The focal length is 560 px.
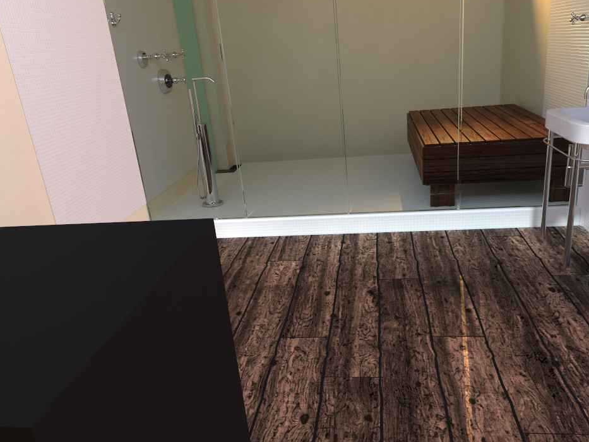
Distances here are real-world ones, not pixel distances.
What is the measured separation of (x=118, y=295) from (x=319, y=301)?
5.73 feet

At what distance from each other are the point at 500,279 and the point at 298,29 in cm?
179

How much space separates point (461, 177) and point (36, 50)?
2435mm

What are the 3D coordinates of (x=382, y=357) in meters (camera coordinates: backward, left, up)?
(-2.21, -0.35, -0.54)

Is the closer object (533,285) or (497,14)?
(533,285)

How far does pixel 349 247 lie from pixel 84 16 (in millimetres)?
1999

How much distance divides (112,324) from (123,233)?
520mm

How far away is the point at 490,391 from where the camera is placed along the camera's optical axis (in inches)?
76.5

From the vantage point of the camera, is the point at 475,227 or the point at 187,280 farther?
the point at 475,227

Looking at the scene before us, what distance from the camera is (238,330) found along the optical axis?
251 cm

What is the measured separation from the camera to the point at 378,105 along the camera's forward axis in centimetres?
336

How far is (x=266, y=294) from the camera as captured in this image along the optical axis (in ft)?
9.34

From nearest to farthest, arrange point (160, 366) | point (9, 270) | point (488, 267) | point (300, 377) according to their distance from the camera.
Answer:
point (160, 366), point (9, 270), point (300, 377), point (488, 267)

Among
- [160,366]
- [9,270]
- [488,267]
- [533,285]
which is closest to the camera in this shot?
[160,366]

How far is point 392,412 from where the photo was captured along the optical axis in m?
1.88

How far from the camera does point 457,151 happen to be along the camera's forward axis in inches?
133

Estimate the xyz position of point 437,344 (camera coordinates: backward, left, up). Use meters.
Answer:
(-2.26, -0.58, -0.50)

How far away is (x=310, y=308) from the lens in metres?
2.66

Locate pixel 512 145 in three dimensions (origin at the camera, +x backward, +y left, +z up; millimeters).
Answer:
(-3336, -1290, 445)

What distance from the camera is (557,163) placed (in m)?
3.34

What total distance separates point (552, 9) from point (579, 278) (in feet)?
4.80

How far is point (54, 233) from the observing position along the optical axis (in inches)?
58.1
